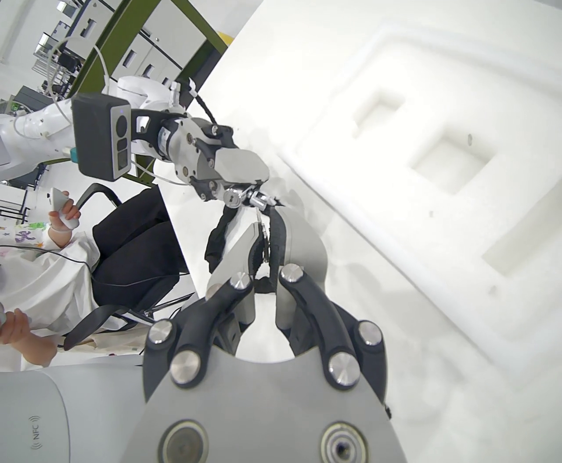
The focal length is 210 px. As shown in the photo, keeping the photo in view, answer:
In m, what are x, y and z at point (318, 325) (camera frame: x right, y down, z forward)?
(0.015, 0.033, 0.068)

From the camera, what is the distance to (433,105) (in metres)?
0.190

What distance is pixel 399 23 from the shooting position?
0.213m

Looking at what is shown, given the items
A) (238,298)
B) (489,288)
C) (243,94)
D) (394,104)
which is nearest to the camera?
(238,298)

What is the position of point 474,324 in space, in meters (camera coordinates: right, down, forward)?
(0.151, 0.075, 0.143)

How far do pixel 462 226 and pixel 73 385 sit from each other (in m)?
0.526

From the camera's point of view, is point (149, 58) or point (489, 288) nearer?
point (489, 288)

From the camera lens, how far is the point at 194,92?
27.0cm

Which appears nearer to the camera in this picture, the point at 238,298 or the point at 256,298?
the point at 238,298

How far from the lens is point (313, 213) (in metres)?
0.282

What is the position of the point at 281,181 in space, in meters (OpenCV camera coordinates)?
(0.012, -0.065, 0.321)

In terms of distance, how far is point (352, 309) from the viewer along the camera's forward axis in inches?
9.14

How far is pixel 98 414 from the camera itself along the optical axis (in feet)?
0.915

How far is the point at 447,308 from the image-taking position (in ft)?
0.510

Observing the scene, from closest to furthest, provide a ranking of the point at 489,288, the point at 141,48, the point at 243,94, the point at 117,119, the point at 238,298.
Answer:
the point at 238,298, the point at 489,288, the point at 117,119, the point at 243,94, the point at 141,48

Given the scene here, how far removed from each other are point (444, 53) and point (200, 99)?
0.288 metres

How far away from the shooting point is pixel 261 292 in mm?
297

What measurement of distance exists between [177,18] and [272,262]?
6.067 ft

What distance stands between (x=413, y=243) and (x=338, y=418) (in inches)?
6.79

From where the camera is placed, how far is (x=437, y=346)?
18.3cm

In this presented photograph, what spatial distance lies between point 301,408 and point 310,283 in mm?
41

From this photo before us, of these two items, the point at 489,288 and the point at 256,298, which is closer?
the point at 489,288

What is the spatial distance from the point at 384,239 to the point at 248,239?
0.140 metres
